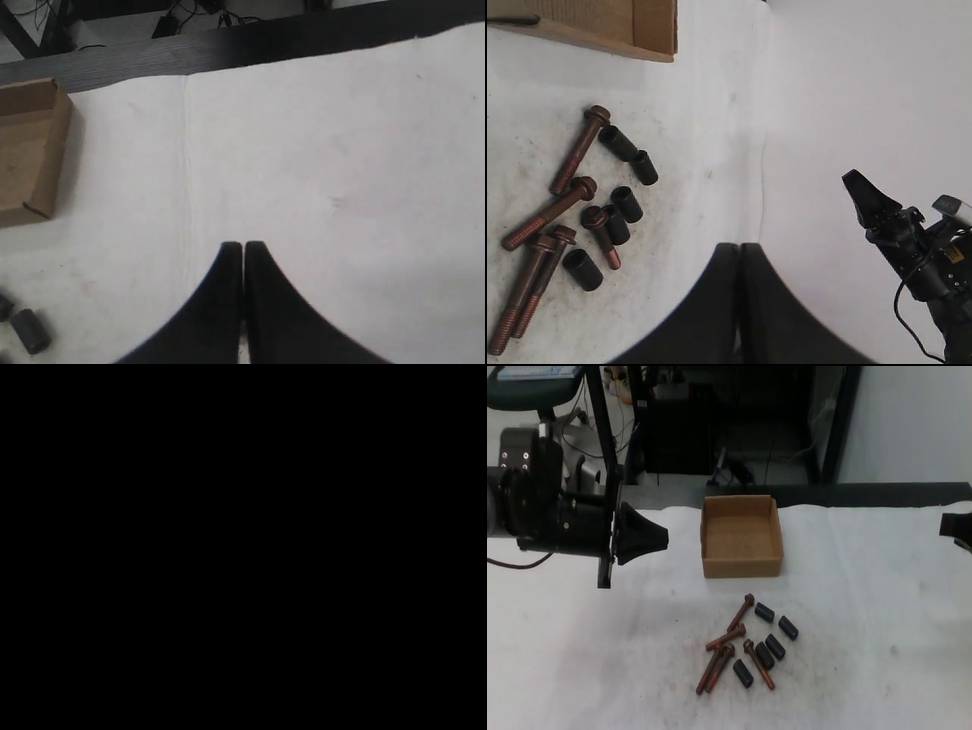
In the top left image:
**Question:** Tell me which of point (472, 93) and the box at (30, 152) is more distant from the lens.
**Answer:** the box at (30, 152)

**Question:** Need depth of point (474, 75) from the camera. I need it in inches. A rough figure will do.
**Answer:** approx. 15 inches

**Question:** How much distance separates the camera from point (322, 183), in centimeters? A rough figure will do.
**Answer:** approx. 34 centimeters

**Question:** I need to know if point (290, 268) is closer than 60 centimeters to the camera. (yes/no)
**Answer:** yes

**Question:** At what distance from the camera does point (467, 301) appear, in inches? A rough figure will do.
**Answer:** approx. 11 inches

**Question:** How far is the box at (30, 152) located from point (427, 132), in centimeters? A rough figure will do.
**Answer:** approx. 41 centimeters

